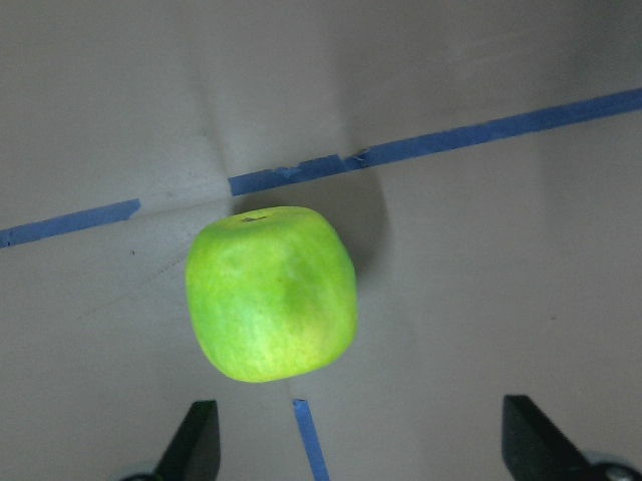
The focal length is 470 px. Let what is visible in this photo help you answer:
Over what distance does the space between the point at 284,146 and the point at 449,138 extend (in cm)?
8.2

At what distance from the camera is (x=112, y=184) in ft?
0.816

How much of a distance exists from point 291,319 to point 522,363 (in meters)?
0.153

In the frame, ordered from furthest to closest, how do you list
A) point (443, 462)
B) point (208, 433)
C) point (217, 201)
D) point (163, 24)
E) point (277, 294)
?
1. point (443, 462)
2. point (217, 201)
3. point (163, 24)
4. point (277, 294)
5. point (208, 433)

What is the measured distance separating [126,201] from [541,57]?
219 millimetres

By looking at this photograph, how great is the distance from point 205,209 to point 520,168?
6.44 inches

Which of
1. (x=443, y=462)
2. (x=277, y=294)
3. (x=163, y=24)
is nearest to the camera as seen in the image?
(x=277, y=294)

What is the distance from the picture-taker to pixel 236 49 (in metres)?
0.223

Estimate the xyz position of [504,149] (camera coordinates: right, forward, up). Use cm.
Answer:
(8.9, 23.0, 4.5)

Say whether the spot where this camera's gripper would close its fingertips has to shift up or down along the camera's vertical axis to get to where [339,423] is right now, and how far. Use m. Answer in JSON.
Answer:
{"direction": "down", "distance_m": 0.057}

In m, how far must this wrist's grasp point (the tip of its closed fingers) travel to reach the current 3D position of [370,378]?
0.123

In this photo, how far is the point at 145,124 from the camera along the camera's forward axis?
9.33 inches

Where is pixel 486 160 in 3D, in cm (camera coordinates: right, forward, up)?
(8.1, 23.3, 4.0)

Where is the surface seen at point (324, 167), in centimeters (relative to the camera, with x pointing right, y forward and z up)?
(0.1, 23.9, 3.7)

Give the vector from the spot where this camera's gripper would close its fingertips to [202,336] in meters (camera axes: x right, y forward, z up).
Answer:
(-0.065, 0.047, 0.015)

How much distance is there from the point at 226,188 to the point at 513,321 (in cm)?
17.4

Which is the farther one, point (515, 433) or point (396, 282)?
point (396, 282)

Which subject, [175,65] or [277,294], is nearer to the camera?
[277,294]

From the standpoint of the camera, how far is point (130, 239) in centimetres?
25.9

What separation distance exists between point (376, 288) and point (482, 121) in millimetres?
102

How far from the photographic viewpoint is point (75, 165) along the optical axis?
0.246 m

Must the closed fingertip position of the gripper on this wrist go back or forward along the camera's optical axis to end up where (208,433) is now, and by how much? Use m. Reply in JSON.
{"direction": "back", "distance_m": 0.027}

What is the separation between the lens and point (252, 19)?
0.715ft

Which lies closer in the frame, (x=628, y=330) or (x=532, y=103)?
(x=532, y=103)

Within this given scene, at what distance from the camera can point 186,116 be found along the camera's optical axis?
23.4 cm

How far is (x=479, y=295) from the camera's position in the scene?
25.7 centimetres

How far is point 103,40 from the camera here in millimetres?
225
